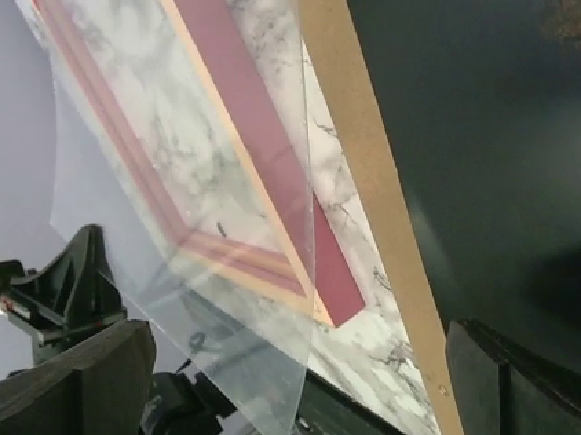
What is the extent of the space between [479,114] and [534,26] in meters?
0.03

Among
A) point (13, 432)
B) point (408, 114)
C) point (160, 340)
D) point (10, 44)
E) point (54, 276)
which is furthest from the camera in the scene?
point (160, 340)

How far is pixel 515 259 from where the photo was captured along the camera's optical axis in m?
0.14

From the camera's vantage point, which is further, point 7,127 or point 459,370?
point 7,127

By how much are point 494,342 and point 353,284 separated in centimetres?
14.9

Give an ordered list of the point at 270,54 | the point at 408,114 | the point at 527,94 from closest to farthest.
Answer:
the point at 527,94 < the point at 408,114 < the point at 270,54

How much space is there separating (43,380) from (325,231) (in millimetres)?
171

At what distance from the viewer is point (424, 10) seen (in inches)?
5.13

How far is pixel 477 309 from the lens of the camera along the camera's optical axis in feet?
0.55

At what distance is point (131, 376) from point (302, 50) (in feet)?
0.42

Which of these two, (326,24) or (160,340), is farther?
(160,340)

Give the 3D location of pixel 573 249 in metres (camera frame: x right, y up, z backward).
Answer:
(0.067, -0.008, -0.124)

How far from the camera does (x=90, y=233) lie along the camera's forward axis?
459mm

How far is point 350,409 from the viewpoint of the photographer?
0.41 m

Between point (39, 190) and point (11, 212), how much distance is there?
0.157ft

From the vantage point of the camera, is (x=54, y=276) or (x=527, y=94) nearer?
(x=527, y=94)

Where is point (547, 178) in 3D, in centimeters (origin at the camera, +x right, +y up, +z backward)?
(5.9, 0.9, -12.1)

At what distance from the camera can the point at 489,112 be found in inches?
5.02

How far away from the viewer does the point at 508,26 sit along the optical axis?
0.369 feet

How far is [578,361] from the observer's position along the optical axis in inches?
5.43

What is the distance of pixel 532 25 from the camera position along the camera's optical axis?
10.7cm

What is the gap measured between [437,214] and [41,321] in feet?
1.39

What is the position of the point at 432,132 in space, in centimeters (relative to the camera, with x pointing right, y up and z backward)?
(3.9, 2.3, -14.8)
